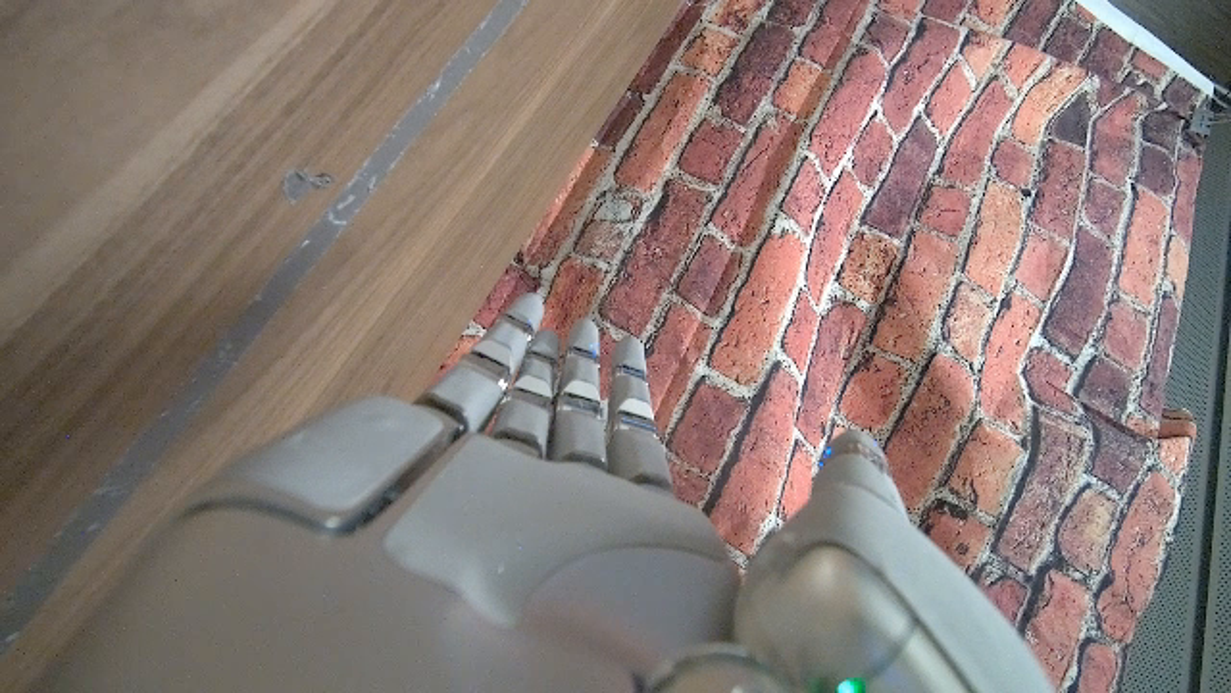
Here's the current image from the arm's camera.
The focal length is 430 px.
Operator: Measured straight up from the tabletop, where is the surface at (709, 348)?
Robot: 247 mm
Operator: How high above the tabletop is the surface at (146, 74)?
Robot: 0 mm
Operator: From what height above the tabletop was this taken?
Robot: 157 mm
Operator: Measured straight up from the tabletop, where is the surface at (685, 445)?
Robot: 270 mm
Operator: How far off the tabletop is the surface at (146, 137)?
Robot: 0 mm
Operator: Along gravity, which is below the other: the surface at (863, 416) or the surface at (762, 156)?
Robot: the surface at (762, 156)
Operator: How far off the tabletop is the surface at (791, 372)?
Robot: 342 mm
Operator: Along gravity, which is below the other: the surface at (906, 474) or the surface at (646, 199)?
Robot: the surface at (646, 199)
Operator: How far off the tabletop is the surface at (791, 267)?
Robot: 288 mm
